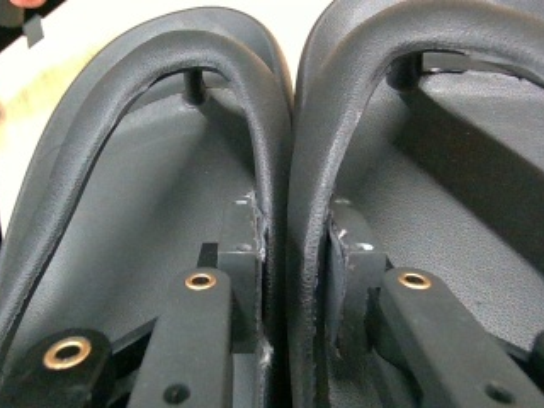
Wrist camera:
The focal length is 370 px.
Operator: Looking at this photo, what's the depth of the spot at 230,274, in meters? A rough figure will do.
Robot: Estimated at 0.08 m.
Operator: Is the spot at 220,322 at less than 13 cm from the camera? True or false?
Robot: true
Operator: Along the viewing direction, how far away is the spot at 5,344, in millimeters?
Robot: 128 mm or so.
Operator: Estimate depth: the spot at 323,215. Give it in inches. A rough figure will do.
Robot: Around 4 in.
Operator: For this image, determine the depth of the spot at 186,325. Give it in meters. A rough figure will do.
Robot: I'd estimate 0.06 m.
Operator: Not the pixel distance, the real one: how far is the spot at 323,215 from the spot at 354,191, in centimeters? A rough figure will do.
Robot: Best guess: 7 cm.
